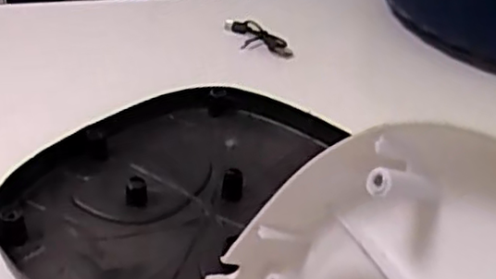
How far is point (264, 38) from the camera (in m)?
0.576
